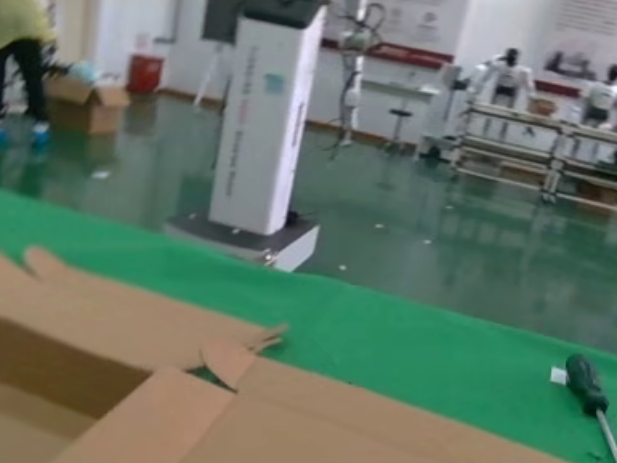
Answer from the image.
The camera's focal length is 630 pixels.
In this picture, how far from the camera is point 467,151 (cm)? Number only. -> 648.0
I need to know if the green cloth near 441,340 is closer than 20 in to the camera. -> no
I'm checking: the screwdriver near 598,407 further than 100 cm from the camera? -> no
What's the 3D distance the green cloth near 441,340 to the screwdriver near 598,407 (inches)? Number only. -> 7.0
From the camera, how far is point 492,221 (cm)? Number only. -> 481.2
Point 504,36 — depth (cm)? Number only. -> 644.4
